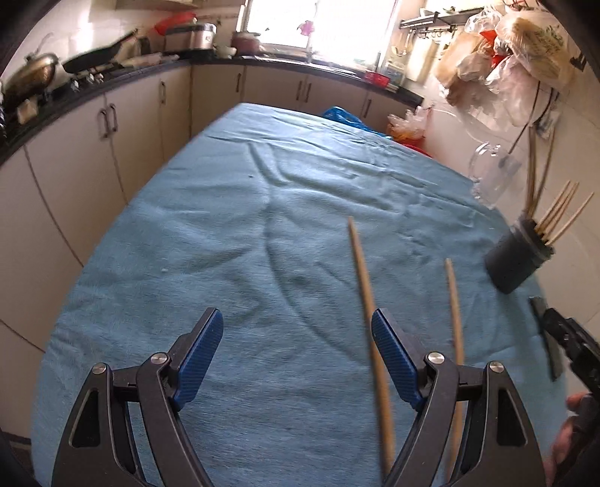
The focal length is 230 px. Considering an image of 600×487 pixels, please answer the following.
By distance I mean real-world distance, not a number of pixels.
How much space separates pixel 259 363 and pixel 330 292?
7.6 cm

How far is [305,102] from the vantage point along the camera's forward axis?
1.163 metres

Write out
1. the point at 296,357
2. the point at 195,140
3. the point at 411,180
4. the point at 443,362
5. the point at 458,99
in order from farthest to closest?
the point at 458,99 > the point at 411,180 > the point at 195,140 > the point at 296,357 > the point at 443,362

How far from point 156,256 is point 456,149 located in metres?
1.109

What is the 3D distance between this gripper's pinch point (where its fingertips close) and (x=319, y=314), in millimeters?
35

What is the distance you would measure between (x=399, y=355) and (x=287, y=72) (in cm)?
142.3

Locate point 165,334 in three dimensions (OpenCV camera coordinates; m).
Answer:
(-0.084, 0.054, 0.122)

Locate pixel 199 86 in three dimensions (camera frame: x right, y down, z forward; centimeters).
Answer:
(-61.4, -102.0, 107.3)

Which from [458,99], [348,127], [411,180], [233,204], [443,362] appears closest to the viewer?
[443,362]

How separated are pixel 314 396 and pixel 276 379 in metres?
0.026

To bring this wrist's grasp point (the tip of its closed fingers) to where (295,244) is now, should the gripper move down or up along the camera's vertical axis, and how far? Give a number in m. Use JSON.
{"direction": "up", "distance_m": 0.039}

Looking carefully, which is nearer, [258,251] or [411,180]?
[258,251]

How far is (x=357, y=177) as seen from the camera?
307 mm

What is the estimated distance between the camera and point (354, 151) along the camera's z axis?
37.1 cm

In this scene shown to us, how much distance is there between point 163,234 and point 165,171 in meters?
0.106

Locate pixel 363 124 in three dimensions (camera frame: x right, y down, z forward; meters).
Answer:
(0.244, -0.466, 0.745)

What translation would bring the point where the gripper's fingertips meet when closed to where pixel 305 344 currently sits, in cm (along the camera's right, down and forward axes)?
(0.6, 2.7, 1.2)

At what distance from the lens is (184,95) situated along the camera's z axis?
104.0 centimetres

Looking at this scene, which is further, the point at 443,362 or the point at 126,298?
the point at 126,298

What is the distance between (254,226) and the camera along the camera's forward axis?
201mm

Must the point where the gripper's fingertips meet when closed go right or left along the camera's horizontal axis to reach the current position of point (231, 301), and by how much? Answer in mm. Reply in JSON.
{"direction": "left", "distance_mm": 45}

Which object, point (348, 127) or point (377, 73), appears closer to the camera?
point (348, 127)

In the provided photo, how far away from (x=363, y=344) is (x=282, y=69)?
1.401 m

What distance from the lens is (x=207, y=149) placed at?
10.79 inches

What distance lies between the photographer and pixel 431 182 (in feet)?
1.245

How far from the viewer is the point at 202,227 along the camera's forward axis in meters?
0.186

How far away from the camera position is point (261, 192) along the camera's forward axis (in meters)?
0.234
